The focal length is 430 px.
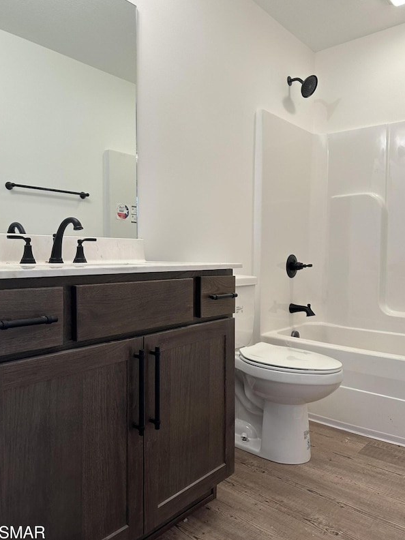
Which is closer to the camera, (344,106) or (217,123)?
(217,123)

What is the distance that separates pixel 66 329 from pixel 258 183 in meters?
1.81

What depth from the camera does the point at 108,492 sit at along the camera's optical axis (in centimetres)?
112

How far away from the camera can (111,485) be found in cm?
113

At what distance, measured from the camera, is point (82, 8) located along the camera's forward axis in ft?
5.48

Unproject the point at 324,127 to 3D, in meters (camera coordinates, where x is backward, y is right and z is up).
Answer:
(-3.18, 0.90, 1.06)

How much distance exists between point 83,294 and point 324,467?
1474 millimetres

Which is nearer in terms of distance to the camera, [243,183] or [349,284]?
[243,183]

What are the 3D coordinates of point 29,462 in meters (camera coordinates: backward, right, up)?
(-0.94, -0.38, -0.42)

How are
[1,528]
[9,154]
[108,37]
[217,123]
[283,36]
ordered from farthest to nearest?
[283,36], [217,123], [108,37], [9,154], [1,528]

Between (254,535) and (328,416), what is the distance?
3.59ft

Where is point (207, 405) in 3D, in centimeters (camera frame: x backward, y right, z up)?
(-146, 2, -46)

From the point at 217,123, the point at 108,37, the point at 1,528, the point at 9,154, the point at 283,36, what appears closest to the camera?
the point at 1,528

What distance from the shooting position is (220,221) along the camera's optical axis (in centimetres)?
234

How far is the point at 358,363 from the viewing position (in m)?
2.30

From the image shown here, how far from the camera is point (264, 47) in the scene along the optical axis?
2.64 m

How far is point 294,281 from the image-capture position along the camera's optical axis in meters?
2.98

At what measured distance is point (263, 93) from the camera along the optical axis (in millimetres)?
2642

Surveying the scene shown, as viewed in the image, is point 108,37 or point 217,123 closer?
point 108,37

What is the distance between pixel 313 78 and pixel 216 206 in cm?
125

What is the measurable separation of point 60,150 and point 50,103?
0.56ft

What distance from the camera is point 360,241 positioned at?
9.69 ft

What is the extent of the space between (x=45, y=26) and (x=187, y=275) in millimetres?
1071
